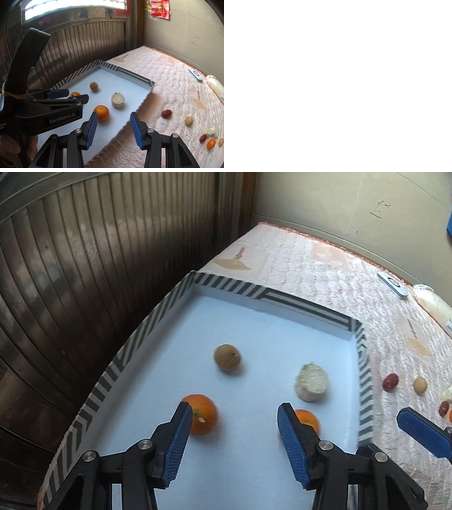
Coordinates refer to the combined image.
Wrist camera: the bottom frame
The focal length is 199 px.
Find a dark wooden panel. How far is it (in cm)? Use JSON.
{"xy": [76, 279], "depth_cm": 18.8}
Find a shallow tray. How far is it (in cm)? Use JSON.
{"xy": [301, 305], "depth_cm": 21.9}
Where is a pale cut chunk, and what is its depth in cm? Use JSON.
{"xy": [312, 382], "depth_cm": 16.8}
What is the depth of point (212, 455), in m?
0.145
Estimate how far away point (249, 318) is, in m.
0.235
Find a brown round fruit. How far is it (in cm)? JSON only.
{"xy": [227, 358], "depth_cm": 17.5}
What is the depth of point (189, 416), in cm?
10.9
